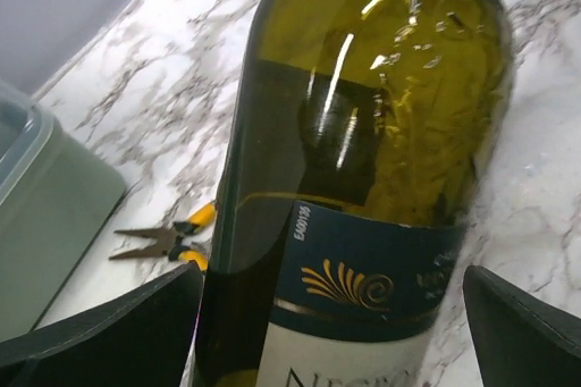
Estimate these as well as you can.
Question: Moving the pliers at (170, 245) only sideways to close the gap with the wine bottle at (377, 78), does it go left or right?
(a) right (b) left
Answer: (a)

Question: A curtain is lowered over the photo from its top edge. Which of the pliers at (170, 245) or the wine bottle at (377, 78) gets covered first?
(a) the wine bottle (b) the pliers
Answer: (a)

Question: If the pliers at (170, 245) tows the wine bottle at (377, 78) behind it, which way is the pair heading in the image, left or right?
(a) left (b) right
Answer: (a)

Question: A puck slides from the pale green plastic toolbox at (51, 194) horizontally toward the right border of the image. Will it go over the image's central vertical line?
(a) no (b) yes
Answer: (b)

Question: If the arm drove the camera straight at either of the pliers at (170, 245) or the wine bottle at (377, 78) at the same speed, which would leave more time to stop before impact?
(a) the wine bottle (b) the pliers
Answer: (b)

